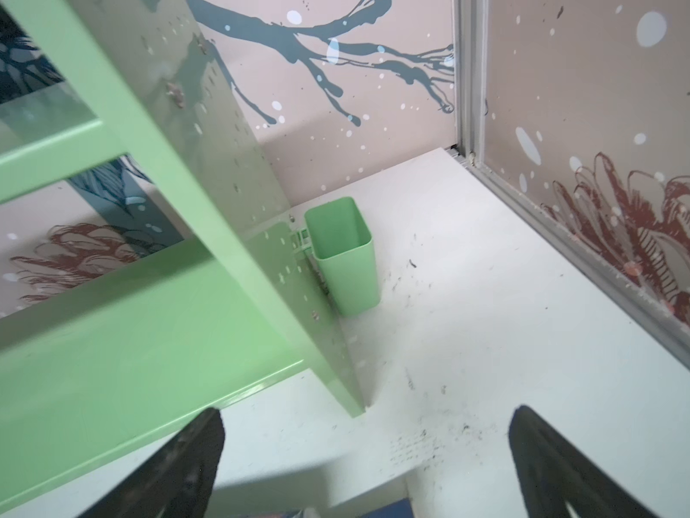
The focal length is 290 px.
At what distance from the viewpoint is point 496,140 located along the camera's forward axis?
1.582ft

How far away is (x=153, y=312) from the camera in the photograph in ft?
0.882

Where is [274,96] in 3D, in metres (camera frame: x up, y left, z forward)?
(0.239, 0.109, 0.462)

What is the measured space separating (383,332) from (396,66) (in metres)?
0.395

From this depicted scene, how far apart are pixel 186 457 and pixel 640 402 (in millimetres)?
321

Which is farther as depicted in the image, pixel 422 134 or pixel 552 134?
pixel 422 134

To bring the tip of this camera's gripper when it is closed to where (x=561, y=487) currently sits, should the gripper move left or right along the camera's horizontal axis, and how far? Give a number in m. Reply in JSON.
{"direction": "right", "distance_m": 0.047}

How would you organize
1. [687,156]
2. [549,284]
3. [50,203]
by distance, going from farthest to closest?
[50,203]
[549,284]
[687,156]

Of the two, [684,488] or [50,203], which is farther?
[50,203]

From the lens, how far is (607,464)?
20.5 cm

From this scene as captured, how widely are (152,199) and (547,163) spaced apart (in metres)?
0.624

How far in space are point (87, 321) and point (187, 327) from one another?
117mm

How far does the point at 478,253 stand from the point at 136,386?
36.3 cm

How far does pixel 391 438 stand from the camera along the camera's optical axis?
262 millimetres

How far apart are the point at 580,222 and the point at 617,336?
0.555 ft

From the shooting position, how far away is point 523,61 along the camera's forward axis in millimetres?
358

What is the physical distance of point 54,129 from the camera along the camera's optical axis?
9.7 centimetres

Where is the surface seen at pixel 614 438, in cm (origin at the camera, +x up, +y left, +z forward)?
(-13.1, -21.1, 21.2)

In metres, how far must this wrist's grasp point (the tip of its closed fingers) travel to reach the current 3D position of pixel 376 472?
0.197

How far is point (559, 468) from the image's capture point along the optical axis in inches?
2.68

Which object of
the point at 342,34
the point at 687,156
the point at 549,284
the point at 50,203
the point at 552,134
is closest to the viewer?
the point at 687,156

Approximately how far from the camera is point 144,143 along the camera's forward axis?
0.311ft

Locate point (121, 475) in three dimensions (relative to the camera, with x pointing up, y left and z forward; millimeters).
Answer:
(-206, 227, 319)

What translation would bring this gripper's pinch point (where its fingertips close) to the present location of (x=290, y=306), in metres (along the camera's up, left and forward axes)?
(0.025, 0.036, 0.067)

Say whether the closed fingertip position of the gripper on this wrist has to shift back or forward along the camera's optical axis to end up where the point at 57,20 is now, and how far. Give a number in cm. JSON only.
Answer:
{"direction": "back", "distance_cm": 2.0}

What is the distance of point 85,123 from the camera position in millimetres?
92

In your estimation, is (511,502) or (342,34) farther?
(342,34)
